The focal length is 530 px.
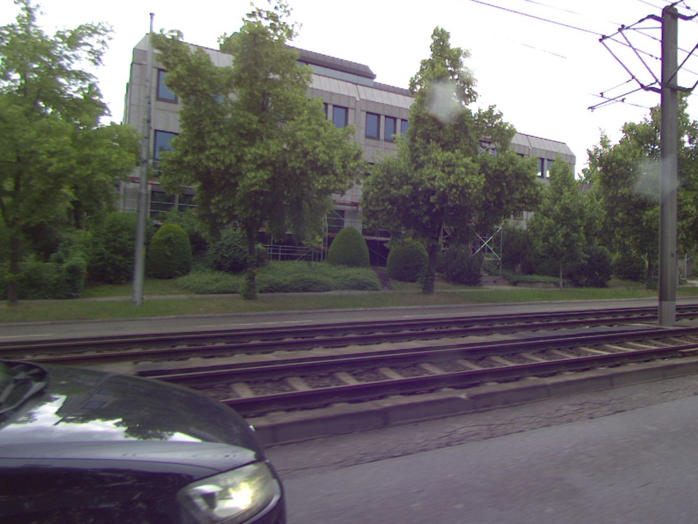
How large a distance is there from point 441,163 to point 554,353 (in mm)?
13524

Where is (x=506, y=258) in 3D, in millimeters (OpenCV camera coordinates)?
(11039, -207, 35849)

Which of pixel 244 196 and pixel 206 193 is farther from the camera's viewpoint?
pixel 206 193

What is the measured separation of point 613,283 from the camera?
98.6 ft

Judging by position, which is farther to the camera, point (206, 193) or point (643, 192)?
point (643, 192)

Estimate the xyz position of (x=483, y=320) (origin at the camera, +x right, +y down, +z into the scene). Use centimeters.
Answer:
(327, 137, 1256)

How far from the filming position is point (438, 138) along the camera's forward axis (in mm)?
22113

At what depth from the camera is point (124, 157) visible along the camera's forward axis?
1660cm

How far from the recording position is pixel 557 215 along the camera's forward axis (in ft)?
85.6

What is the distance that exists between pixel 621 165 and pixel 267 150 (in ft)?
71.5

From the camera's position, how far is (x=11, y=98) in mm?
16852

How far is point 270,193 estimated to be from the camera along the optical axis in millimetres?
19413

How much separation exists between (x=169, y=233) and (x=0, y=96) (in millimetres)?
10363

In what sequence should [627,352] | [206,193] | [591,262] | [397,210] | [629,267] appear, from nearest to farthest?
[627,352] < [206,193] < [397,210] < [591,262] < [629,267]

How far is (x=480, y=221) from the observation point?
23.6 meters

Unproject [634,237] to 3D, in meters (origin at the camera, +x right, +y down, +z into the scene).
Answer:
(16.70, -1.38, 29.24)

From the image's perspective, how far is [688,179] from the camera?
1166 inches

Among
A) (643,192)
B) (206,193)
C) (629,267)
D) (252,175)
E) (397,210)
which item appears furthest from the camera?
(629,267)

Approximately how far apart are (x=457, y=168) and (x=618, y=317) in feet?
29.7

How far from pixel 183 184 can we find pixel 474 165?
10.9 m

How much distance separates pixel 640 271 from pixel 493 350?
27.2m

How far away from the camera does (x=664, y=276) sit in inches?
458

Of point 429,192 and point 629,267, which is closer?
point 429,192
